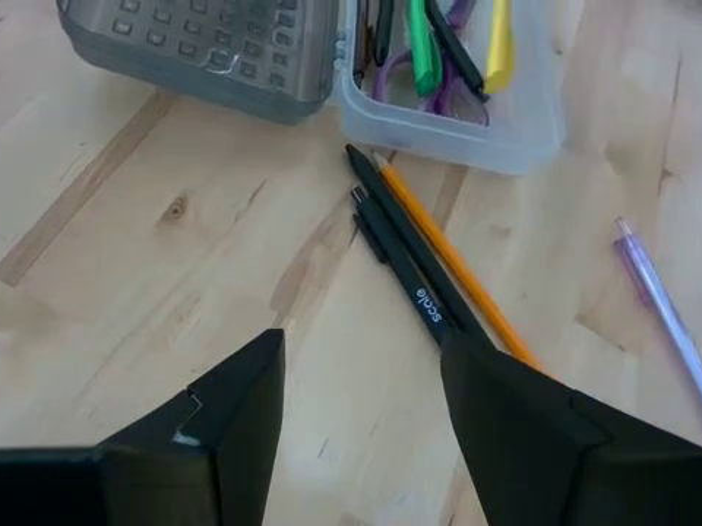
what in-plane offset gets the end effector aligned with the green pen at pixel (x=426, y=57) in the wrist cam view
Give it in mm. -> Slide 53 millimeters to the right and 78 millimeters up.
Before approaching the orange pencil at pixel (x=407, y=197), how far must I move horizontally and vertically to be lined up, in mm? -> Move the gripper 37 millimeters to the right and 2 millimeters up.
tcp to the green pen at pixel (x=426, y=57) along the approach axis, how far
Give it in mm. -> Roughly 219 millimeters ahead of the tips.
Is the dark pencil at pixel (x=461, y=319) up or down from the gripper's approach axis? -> To aim directly at the dark pencil at pixel (x=461, y=319), the end effector must shift, in its own frame, down.
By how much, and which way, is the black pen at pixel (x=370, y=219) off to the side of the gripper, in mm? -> It's 15 millimeters to the right.
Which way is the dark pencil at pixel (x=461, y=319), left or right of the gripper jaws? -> Right, no doubt.
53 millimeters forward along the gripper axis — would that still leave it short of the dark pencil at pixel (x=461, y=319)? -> Yep
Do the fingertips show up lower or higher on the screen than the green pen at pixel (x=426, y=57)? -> In the photo, the fingertips appear lower than the green pen at pixel (x=426, y=57).
